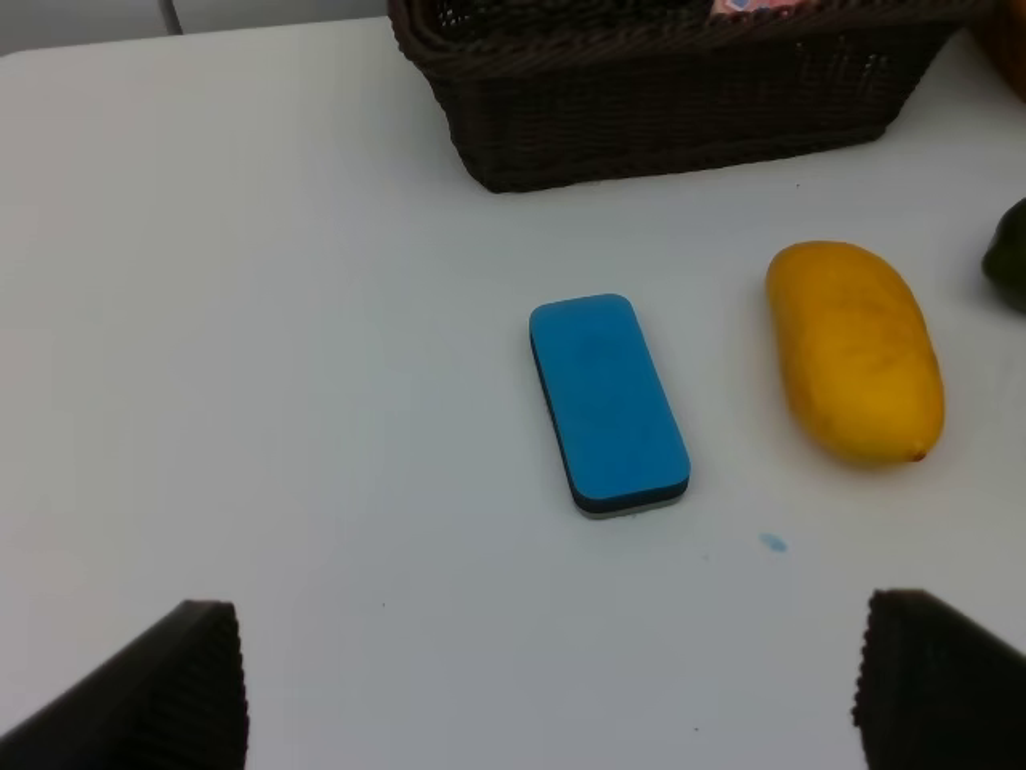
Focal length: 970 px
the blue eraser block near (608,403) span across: 0.050 metres.
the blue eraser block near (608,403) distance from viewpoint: 0.417 metres.
